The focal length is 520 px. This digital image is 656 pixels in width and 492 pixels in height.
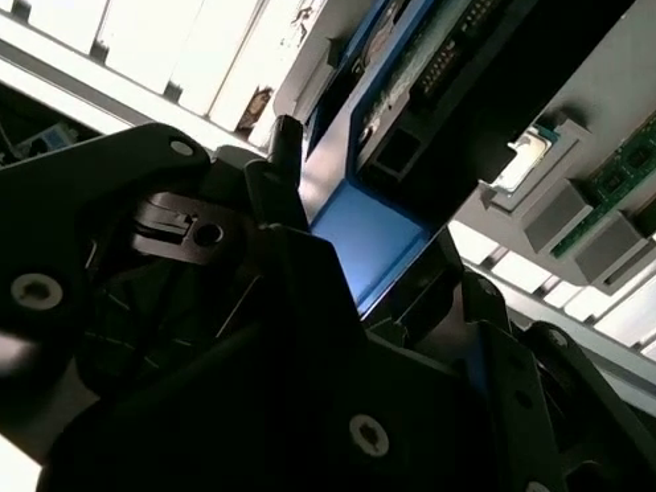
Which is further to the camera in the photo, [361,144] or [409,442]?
[361,144]

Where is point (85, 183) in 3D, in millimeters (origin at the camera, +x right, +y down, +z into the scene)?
(-41, -10, 85)

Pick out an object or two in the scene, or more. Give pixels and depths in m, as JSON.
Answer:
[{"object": "disk", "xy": [466, 23], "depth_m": 0.093}]

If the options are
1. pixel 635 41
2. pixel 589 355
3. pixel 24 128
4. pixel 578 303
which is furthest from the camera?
pixel 24 128

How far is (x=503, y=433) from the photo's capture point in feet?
0.26

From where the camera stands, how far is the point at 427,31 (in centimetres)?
11.1

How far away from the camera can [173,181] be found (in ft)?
0.33

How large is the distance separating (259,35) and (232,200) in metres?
0.16

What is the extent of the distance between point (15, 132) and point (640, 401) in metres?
1.27

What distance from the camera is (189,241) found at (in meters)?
0.11

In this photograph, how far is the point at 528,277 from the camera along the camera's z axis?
313 millimetres

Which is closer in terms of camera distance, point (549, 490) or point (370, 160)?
point (549, 490)

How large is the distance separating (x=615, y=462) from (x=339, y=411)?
6.1 centimetres

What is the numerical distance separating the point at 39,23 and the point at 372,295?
0.732 feet

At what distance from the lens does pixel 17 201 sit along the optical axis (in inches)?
2.95

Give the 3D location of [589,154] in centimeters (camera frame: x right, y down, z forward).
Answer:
(12.8, -4.5, 25.8)

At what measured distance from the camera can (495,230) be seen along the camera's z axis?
11.16 inches

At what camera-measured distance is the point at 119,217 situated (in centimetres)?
9.5
